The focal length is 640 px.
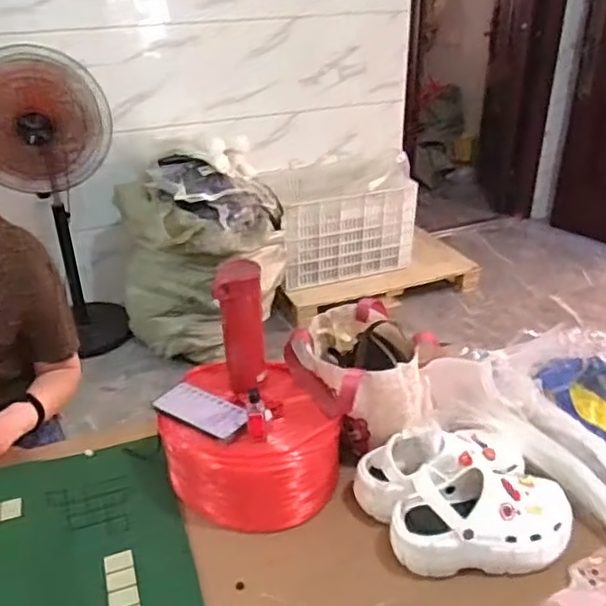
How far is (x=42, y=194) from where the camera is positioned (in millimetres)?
2081

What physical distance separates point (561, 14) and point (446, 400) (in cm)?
212.1

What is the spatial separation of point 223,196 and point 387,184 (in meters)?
0.622

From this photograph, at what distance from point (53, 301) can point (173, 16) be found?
1420mm

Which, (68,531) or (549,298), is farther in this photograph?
(549,298)

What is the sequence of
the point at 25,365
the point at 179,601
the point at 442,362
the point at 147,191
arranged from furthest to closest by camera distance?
the point at 147,191 → the point at 25,365 → the point at 442,362 → the point at 179,601

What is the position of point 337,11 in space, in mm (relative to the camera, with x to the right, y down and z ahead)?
(125, -1059, 2329)

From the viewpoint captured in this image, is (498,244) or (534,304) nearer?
(534,304)

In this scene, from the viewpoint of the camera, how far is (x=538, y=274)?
8.264 feet

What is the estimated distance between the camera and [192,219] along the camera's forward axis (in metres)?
2.023

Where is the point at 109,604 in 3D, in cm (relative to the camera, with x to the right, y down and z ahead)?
(-24.9, 38.8, 82.4)

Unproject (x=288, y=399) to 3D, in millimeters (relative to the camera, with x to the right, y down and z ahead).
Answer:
(-22, 149, 989)

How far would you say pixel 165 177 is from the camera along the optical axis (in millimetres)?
2086

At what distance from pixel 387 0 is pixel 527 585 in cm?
209.1

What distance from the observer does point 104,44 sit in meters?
2.205

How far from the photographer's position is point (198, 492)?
943mm

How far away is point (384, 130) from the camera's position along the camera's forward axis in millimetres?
2585

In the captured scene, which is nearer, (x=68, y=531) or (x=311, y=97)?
(x=68, y=531)

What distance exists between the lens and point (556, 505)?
33.35 inches

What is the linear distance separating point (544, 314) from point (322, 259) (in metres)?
0.904

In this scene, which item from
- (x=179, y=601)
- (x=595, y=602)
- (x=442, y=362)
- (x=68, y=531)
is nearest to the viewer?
(x=595, y=602)

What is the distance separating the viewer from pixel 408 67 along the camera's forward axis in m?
2.504

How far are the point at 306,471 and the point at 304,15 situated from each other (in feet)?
6.250
